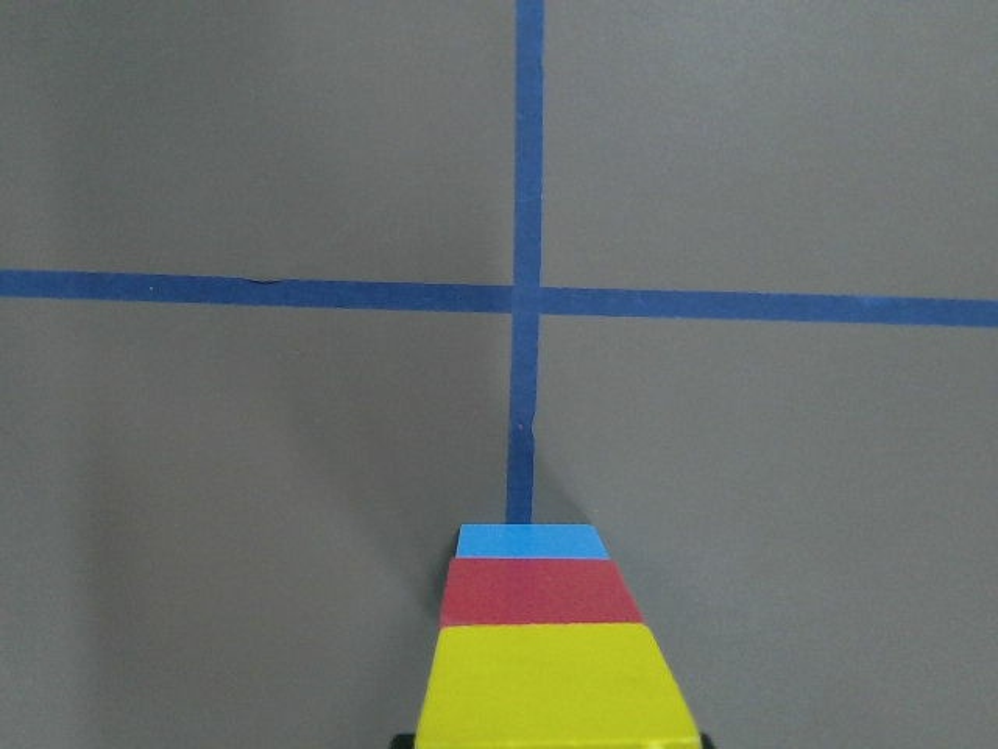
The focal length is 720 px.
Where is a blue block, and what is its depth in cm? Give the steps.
Position in the image: (532, 539)
Edges: (459, 541), (601, 541)
Size in pixels = 601 − 459 = 142 px
Physical size ≈ 4.9 cm
Distance = focal length × physical size / size in pixels = 720 × 4.9 / 142 = 24.8 cm
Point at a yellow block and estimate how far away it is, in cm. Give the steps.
Position in the image: (535, 685)
Edges: (428, 686), (677, 686)
Size in pixels = 677 − 428 = 249 px
Physical size ≈ 5.1 cm
Distance = focal length × physical size / size in pixels = 720 × 5.1 / 249 = 14.7 cm
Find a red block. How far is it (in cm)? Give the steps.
Position in the image: (490, 592)
Edges: (444, 592), (626, 588)
Size in pixels = √((626 − 444)² + (592 − 588)²) = 182 px
Physical size ≈ 5.0 cm
Distance = focal length × physical size / size in pixels = 720 × 5.0 / 182 = 19.8 cm
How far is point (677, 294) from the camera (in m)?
0.27
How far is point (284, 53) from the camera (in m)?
0.26
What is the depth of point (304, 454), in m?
0.27
